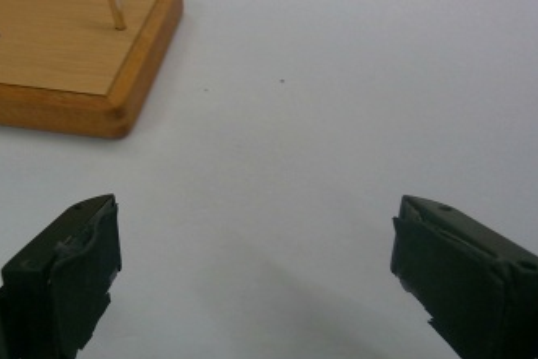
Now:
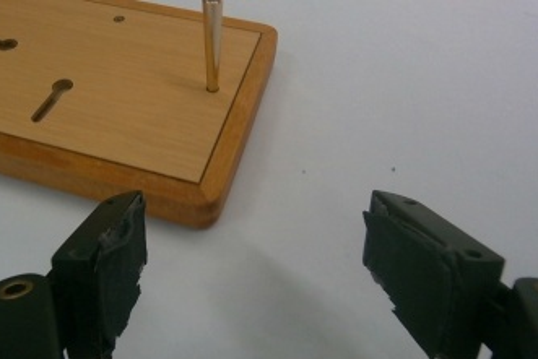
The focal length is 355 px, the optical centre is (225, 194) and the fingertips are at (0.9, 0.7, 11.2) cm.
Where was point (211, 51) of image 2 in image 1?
out of view
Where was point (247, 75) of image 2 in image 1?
[152, 15]
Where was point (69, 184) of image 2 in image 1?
[0, 112]
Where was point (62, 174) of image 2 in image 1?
out of view
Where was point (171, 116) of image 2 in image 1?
[84, 50]
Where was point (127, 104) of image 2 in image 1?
[46, 45]
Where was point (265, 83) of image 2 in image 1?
[175, 27]
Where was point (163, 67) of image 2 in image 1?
[78, 15]
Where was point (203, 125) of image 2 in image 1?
[112, 54]
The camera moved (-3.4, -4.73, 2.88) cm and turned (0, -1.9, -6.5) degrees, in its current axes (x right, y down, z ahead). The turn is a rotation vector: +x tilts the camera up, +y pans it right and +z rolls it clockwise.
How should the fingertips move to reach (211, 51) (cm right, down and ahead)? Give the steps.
In image 1: out of view, so can't triangulate
Estimated depth ~ 15.2 cm
Right of the camera = (x - centre x) * depth / focal length = (211 - 225) * 15.2 / 355 = -0.6 cm
Down from the camera = (y - centre y) * depth / focal length = (51 - 194) * 15.2 / 355 = -6.1 cm
From the fingertips = (right, down, depth) - fingertips = (-0.6, -6.1, 15.2) - (0.9, 0.7, 11.2) = (-1.5, -6.8, 4.0) cm
Between the fingers? no
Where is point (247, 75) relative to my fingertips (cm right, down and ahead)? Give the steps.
In image 1: (152, 15)
Lens distortion: small
Without the rotation = (152, 15) rotated by (0, 1.9, 6.5) degrees = (185, 10)
Shift in y = 10 - 75 = -65 px
Pixels from centre = 10 - 194 = -184 px
Depth = (focal length * move down - pixels from centre * move ahead) / shift = (355 * (-4.73) - (-184) * 2.88) / (-65) = (-1679.15 - (-529.92)) / (-65) = -1149.23 / (-65) = 17.7 cm
Right of the camera = (x - centre x) * depth / focal length = (247 - 225) * 17.7 / 355 = 1.1 cm
Down from the camera = (y - centre y) * depth / focal length = (75 - 194) * 17.7 / 355 = -5.9 cm
From the fingertips = (right, down, depth) - fingertips = (1.1, -5.9, 17.7) - (0.9, 0.7, 11.2) = (0.2, -6.6, 6.5) cm
Between the fingers? no
